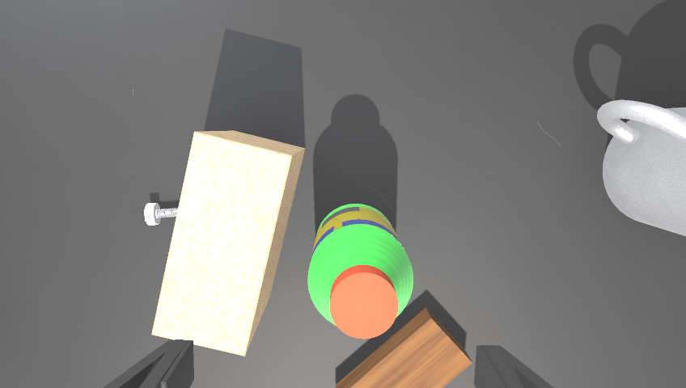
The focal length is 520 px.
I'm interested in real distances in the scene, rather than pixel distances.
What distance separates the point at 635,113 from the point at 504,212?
10.6 centimetres

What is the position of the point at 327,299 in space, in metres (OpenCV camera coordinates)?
(-0.008, 0.050, 0.247)

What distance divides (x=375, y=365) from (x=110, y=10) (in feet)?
0.936

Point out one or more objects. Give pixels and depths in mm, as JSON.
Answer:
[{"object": "box", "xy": [226, 238], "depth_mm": 252}, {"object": "bolt", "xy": [157, 213], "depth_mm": 337}, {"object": "bottle", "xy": [359, 272], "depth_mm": 225}, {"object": "block", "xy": [412, 358], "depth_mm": 338}]

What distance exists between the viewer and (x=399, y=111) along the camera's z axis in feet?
1.112

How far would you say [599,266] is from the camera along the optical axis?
1.157 ft

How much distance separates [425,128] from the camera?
34.0cm

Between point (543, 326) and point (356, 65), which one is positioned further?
point (543, 326)

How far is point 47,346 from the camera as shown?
0.358 metres

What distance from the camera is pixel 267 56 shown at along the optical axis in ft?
1.096

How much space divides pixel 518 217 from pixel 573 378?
0.403ft

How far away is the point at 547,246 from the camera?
0.351 m

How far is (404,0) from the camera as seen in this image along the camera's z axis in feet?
1.083

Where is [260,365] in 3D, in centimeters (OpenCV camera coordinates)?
(-5.8, 12.0, 36.0)

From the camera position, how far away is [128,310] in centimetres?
35.5

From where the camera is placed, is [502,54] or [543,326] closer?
[502,54]

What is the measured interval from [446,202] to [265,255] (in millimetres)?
144
